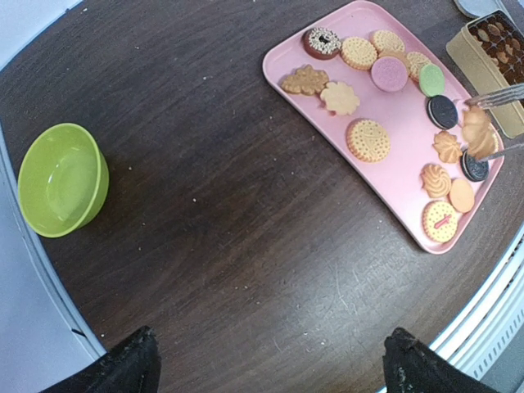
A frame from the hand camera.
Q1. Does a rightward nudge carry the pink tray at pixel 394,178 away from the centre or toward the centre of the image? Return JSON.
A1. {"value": "away from the centre"}

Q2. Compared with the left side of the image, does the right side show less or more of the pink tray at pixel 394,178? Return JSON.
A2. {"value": "more"}

